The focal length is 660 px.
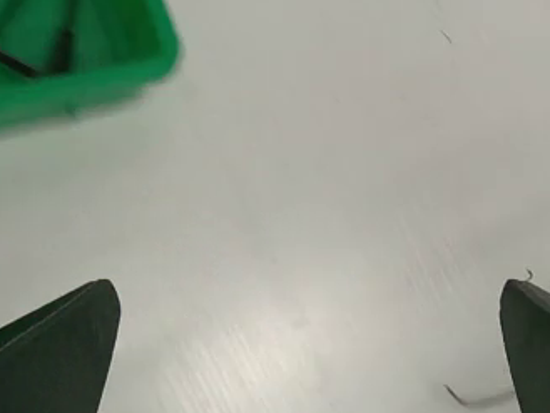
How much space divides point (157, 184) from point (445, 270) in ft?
0.676

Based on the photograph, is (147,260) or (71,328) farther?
(147,260)

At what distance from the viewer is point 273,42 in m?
0.466

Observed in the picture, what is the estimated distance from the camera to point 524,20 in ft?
1.784

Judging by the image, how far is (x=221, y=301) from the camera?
15.94 inches

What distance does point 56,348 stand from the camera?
119 millimetres

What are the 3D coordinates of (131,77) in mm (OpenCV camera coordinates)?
(-78, -70, 365)

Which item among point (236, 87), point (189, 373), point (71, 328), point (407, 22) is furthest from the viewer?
point (407, 22)

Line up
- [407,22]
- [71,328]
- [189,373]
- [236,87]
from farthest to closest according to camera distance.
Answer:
[407,22] → [236,87] → [189,373] → [71,328]

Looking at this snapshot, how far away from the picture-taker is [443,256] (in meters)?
0.459

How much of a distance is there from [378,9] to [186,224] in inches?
9.02

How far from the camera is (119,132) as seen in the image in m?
0.416

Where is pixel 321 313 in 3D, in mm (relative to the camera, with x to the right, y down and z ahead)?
(31, 69, 422)

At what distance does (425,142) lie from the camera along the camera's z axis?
1.576 ft

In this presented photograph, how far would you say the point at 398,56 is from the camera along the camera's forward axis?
1.623 feet

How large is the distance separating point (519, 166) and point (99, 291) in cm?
42.8

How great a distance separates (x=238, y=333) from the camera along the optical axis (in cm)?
40.3

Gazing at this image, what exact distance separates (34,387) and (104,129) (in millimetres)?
320

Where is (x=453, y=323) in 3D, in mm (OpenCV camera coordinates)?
(125, 81, 448)

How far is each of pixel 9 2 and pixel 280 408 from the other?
0.299 meters

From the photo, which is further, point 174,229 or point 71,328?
point 174,229

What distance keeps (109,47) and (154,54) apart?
0.060m

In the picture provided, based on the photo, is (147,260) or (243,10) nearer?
(147,260)
